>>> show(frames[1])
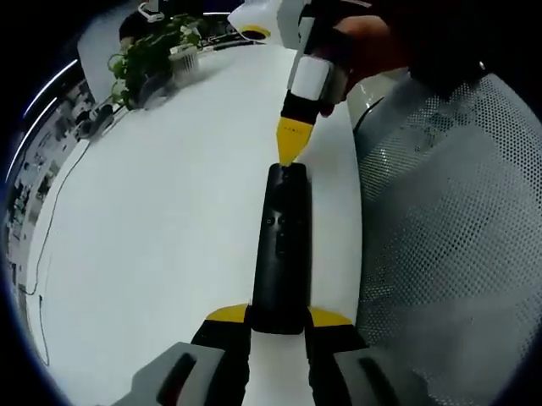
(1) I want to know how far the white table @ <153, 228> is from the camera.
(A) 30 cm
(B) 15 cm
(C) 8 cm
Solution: (B) 15 cm
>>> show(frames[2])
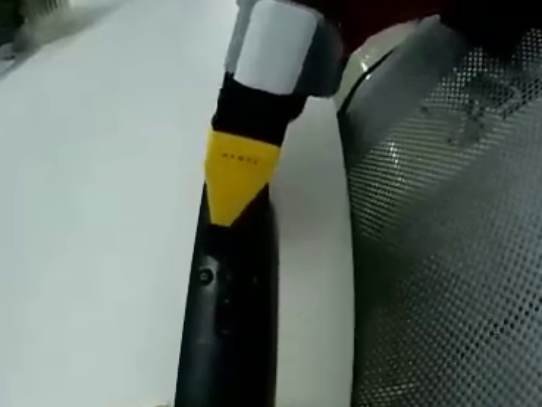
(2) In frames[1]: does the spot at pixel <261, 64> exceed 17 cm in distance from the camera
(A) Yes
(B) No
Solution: (A) Yes
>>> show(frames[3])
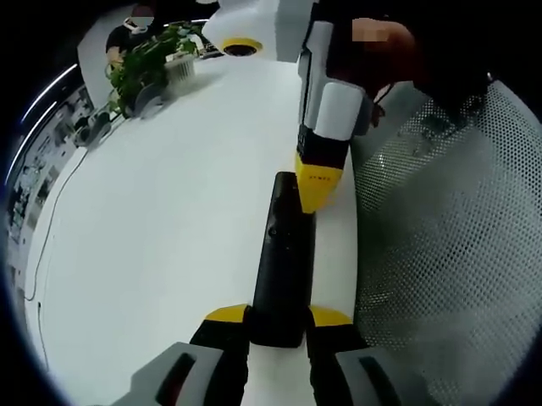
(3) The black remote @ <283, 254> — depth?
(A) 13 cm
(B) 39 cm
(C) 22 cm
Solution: (A) 13 cm
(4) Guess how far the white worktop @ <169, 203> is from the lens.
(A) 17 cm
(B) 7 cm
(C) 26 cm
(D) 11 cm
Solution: (A) 17 cm
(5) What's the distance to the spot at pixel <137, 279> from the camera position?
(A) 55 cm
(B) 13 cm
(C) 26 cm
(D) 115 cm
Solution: (B) 13 cm
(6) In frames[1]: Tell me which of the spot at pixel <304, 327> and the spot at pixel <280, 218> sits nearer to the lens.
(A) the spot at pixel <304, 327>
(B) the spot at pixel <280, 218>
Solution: (A) the spot at pixel <304, 327>
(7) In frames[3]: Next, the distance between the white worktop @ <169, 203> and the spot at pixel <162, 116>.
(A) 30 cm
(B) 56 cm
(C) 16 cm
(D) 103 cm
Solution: (A) 30 cm
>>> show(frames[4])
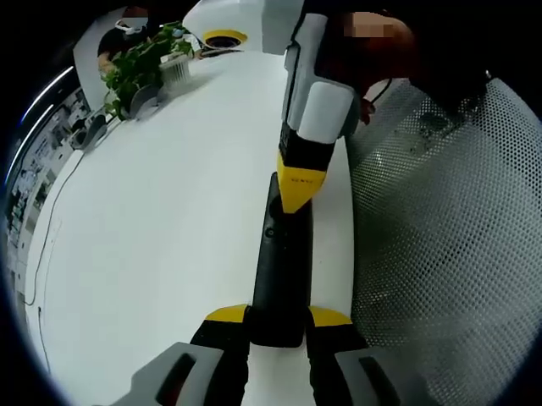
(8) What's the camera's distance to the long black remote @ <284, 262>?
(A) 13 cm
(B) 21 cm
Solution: (A) 13 cm
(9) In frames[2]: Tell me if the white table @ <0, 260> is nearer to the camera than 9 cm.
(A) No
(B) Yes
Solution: (A) No
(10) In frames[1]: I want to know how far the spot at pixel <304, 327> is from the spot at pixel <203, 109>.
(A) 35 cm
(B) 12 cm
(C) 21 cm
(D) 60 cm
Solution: (A) 35 cm
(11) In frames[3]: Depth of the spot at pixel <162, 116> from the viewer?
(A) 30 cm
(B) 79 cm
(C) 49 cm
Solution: (A) 30 cm
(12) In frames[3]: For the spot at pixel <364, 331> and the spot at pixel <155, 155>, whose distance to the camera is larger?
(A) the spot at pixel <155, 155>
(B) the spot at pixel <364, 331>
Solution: (A) the spot at pixel <155, 155>
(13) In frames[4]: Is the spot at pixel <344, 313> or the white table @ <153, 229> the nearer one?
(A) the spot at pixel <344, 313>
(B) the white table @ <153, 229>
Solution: (A) the spot at pixel <344, 313>
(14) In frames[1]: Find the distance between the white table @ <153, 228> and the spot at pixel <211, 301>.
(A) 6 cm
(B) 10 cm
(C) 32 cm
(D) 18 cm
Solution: (B) 10 cm
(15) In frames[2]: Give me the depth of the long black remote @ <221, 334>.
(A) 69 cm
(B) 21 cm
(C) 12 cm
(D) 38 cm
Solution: (C) 12 cm
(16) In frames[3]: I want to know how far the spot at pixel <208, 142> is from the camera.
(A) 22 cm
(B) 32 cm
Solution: (A) 22 cm
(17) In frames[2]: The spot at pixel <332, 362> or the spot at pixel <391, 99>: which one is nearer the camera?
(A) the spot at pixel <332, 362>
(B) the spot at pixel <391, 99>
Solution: (A) the spot at pixel <332, 362>
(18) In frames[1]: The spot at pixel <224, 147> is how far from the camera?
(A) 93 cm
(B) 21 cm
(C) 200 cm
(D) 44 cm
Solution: (B) 21 cm
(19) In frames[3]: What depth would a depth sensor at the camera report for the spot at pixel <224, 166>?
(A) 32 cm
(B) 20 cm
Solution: (B) 20 cm
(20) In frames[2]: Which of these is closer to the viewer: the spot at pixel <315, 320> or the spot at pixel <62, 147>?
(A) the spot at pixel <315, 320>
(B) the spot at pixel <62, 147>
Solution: (A) the spot at pixel <315, 320>
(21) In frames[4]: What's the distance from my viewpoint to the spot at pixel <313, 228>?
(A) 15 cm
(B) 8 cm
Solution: (A) 15 cm
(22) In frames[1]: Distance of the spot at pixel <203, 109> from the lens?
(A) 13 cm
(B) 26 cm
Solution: (B) 26 cm
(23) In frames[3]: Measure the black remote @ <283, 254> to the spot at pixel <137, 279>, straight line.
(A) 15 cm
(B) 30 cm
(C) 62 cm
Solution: (A) 15 cm
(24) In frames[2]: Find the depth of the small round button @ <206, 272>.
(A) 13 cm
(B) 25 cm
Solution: (A) 13 cm
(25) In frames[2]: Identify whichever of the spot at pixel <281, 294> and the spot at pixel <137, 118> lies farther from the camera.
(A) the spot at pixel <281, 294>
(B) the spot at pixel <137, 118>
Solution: (B) the spot at pixel <137, 118>
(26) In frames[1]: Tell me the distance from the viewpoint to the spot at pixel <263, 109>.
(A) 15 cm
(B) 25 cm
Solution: (B) 25 cm
